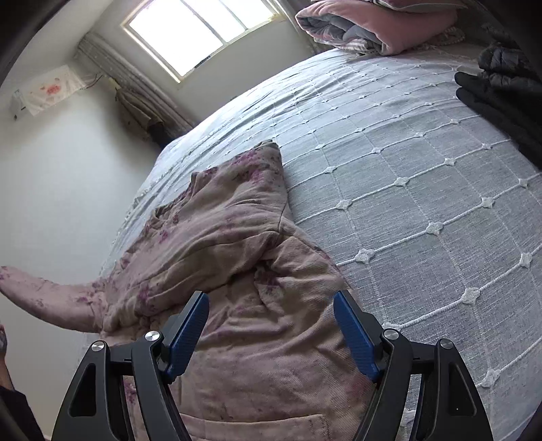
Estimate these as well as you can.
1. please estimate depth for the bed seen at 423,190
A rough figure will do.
17 centimeters
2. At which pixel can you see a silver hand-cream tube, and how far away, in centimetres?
This image doesn't seem to have a silver hand-cream tube in it.
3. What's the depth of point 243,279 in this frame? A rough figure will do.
20 centimeters
